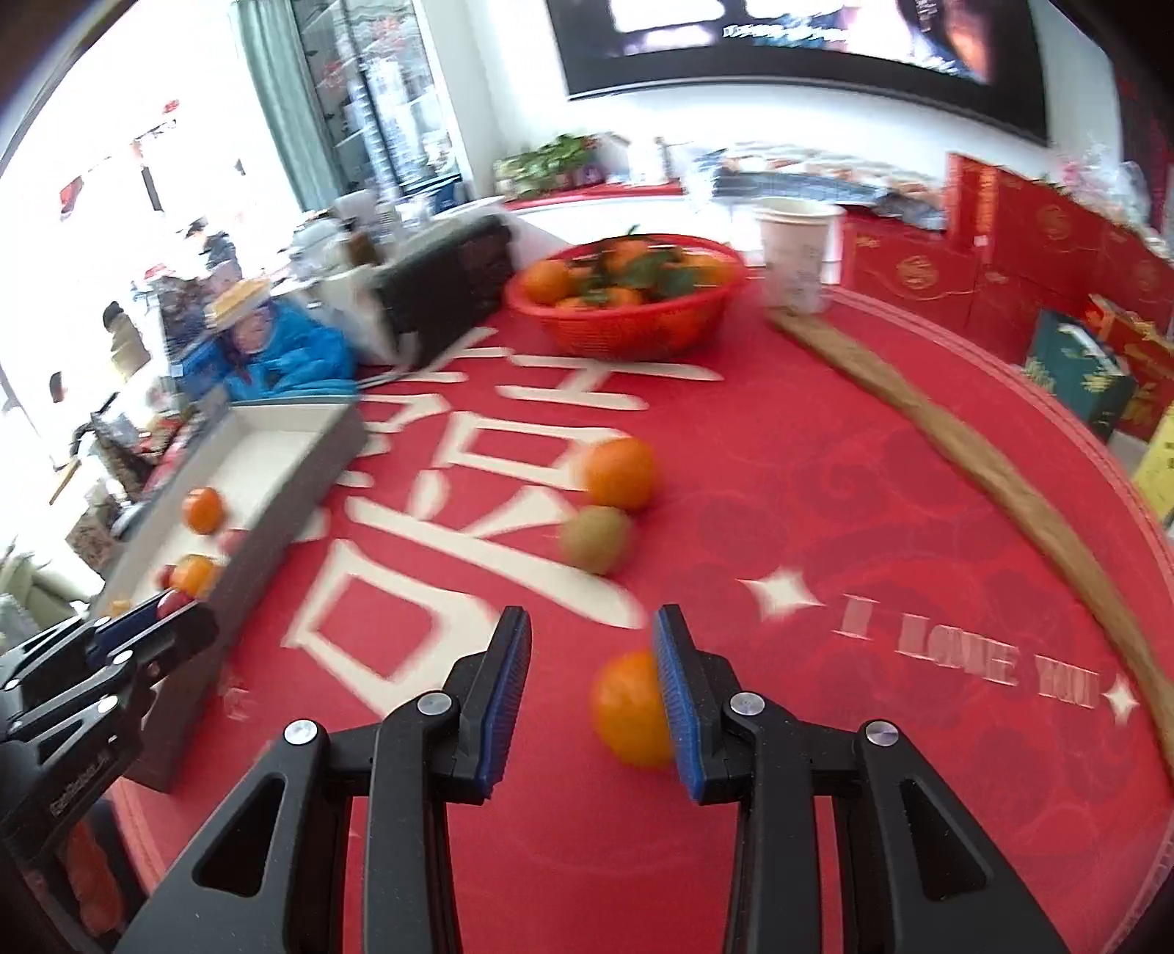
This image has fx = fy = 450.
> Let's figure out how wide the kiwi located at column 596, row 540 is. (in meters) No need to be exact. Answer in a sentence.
The kiwi located at column 596, row 540 is approximately 0.03 m in width.
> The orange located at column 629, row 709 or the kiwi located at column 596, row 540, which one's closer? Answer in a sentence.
Of the kiwi located at column 596, row 540 and the orange located at column 629, row 709, nearest the camera position is the orange.
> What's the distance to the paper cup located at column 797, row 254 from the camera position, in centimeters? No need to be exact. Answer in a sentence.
Relative to the camera, the paper cup located at column 797, row 254 sits at a depth of 26 cm.
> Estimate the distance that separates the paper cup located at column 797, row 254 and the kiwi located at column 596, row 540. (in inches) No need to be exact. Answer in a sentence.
Measured in 3D, the distance from the paper cup located at column 797, row 254 to the kiwi located at column 596, row 540 is 10 in.
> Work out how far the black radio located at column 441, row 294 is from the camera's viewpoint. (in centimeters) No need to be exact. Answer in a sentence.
From where the picture was taken, the black radio located at column 441, row 294 is about 33 cm away.
